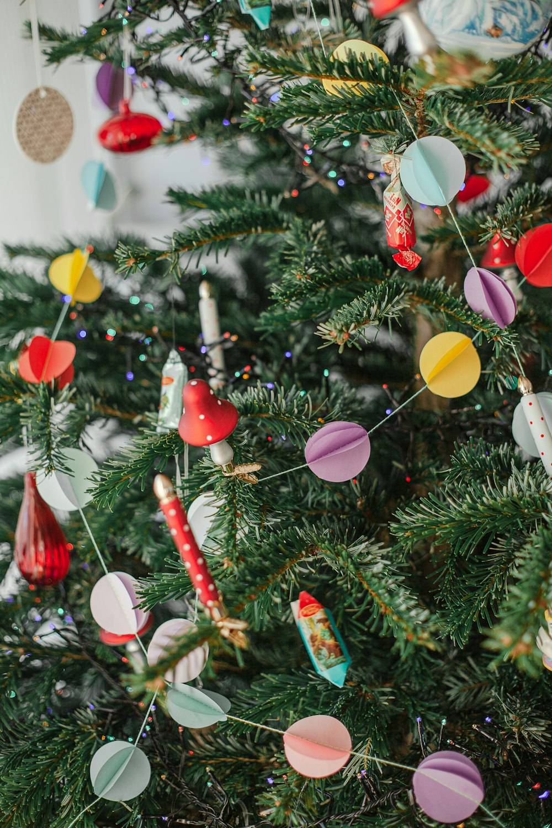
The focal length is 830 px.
distance camera to the red glass ornament near [39, 540] (millimetres)	627
distance camera to the white candle ornament near [211, 335] (millimetres)	715
distance camera to the red candle with white dots near [186, 542] (millimetres)	473
distance camera to the purple paper ornament near [447, 786] (millimetres)	498
distance camera to the wrapped candy in red wrapper (millimetres)	524
distance camera to the paper circle ornament near [43, 125] (millimetres)	767
depth at the spot at pixel [547, 259] (millimetres)	567
